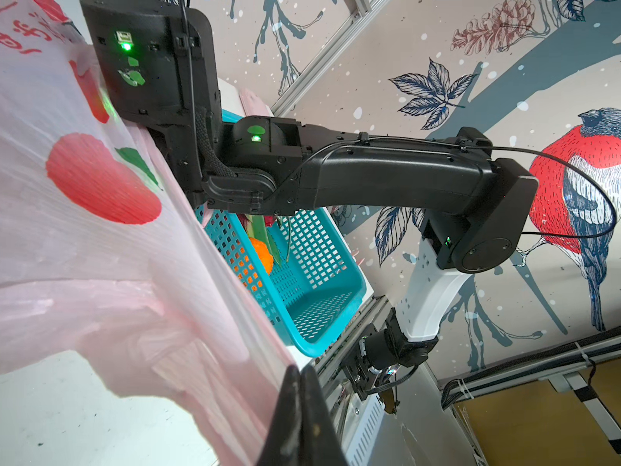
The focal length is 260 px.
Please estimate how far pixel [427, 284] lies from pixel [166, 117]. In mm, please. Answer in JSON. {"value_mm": 345}
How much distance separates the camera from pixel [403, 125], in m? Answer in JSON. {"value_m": 0.779}
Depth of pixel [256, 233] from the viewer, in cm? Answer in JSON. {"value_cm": 41.8}
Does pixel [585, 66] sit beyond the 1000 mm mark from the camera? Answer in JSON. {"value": false}
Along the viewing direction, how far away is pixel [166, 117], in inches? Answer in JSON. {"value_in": 6.2}
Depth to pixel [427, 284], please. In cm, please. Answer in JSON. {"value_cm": 36.1}
